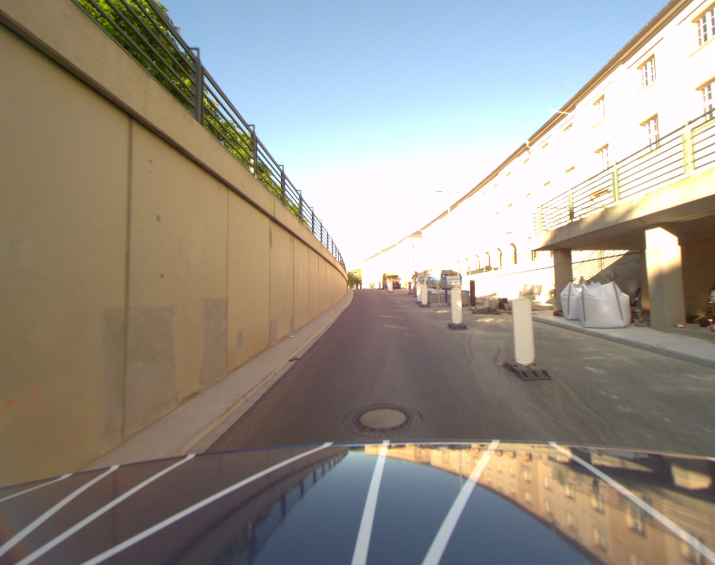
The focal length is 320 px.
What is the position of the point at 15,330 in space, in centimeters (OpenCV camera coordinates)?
(-226, 31, 239)

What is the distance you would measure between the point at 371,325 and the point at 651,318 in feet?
26.1

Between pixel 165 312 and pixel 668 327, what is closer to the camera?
pixel 165 312

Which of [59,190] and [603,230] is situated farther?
[603,230]

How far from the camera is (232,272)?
217 inches

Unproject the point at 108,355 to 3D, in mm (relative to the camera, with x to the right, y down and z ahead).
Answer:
(-2189, 646, 3116)

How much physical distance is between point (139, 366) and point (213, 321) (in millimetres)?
1445

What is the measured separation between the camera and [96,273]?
9.92 ft

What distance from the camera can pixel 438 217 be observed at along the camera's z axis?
199ft

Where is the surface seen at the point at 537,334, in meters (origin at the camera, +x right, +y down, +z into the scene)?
(5.12, 1.48, 8.76)

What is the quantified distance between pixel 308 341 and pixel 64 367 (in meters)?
6.01

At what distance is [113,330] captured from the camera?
3.18 metres

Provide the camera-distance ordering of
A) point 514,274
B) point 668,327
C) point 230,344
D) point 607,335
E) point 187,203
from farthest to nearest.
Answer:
point 514,274 → point 607,335 → point 668,327 → point 230,344 → point 187,203

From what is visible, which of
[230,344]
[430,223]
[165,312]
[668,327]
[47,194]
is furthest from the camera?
[430,223]

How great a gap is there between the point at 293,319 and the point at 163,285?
5.52 m

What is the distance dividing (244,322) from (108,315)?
114 inches

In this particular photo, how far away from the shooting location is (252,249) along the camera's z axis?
6.34m

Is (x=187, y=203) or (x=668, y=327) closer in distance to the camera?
(x=187, y=203)

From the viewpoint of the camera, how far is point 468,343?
8.13m

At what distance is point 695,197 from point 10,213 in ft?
30.9

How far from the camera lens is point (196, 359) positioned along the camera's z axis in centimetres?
446

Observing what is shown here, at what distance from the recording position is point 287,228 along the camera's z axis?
329 inches

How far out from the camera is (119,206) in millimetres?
3272
